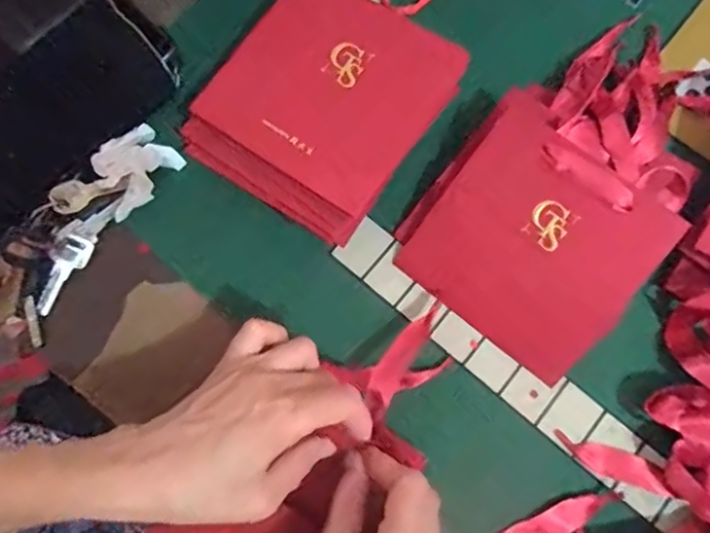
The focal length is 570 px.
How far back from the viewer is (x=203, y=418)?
0.30 meters

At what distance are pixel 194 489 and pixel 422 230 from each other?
21.9 centimetres

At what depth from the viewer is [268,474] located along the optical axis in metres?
0.31

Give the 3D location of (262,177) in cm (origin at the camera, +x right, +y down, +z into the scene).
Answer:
(-6.6, -6.4, 40.7)

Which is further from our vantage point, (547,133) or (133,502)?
(547,133)

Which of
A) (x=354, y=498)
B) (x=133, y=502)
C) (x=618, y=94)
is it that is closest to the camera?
(x=133, y=502)

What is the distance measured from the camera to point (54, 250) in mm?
418

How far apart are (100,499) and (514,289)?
27.7 cm

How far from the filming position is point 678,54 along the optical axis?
1.464ft

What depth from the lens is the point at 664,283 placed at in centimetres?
39.9

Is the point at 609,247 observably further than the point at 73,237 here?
No

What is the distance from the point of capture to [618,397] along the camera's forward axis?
390 millimetres

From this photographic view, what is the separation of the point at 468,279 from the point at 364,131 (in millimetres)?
127

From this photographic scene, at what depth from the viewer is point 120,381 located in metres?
0.41

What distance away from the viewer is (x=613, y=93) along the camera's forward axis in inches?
16.24

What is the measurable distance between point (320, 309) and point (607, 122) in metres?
0.24

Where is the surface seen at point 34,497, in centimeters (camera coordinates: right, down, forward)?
(-15.5, 11.1, 28.5)

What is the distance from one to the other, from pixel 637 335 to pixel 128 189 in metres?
0.38

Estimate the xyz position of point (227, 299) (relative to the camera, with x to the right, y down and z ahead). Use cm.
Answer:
(-9.2, 2.3, 41.5)

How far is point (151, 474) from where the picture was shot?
0.29 meters

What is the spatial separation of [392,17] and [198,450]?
0.30 meters

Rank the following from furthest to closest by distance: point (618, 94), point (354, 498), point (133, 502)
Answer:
point (618, 94)
point (354, 498)
point (133, 502)

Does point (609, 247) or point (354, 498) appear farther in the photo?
point (609, 247)
